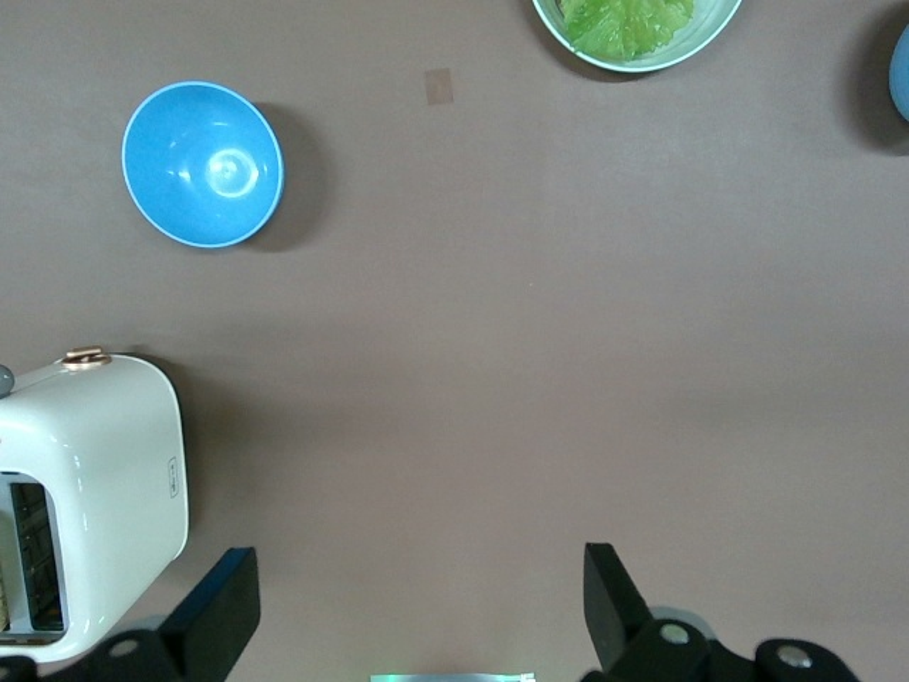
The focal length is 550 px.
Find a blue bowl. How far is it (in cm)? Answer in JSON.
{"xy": [203, 164], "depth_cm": 50.3}
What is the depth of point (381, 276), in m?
0.537
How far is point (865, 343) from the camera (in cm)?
55.4
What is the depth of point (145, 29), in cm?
48.8
